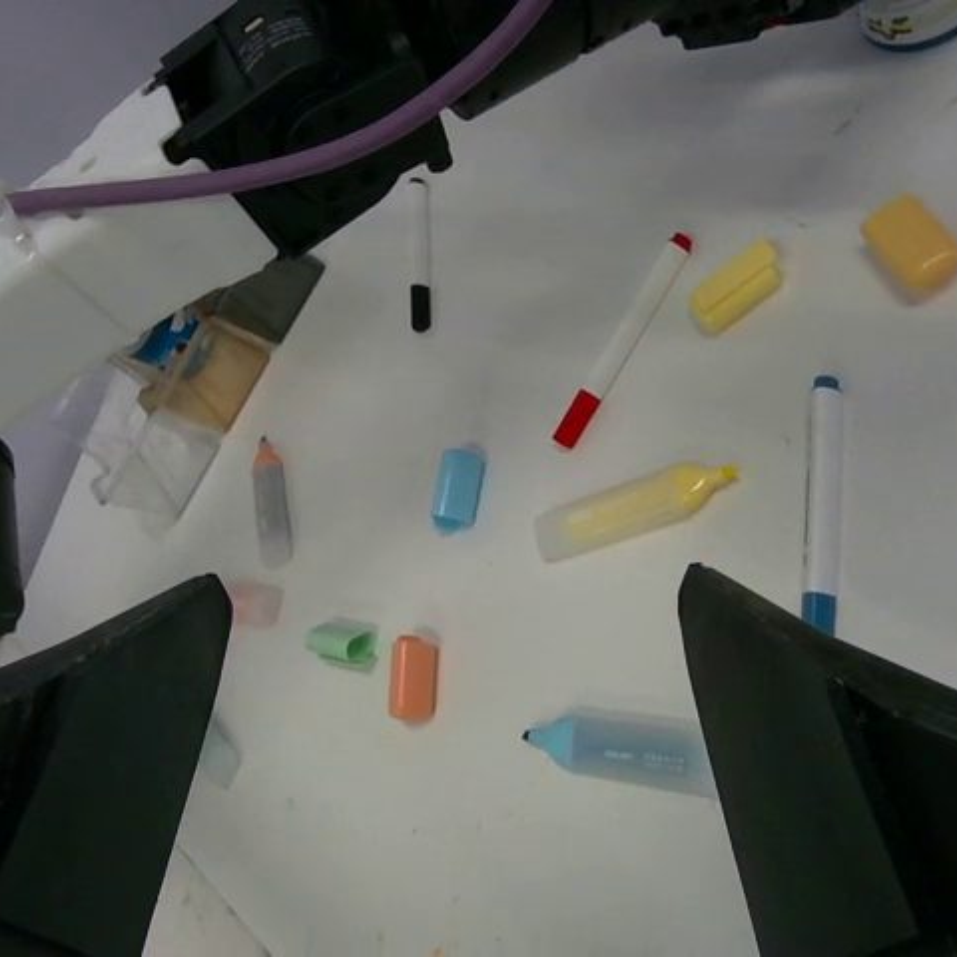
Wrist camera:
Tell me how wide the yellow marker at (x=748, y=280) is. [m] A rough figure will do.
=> The yellow marker at (x=748, y=280) is roughly 0.02m across.
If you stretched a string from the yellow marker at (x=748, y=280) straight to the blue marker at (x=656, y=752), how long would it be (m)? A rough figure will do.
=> The actual distance between the yellow marker at (x=748, y=280) and the blue marker at (x=656, y=752) is close to 0.21m.
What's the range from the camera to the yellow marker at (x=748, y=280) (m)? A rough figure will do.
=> From the viewpoint of this photo, the yellow marker at (x=748, y=280) is 0.36m away.
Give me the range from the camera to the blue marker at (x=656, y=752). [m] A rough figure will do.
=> From the look of it, the blue marker at (x=656, y=752) is 0.33m from the camera.
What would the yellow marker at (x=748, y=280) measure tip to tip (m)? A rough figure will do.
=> At its longest, the yellow marker at (x=748, y=280) measures roughly 0.04m.
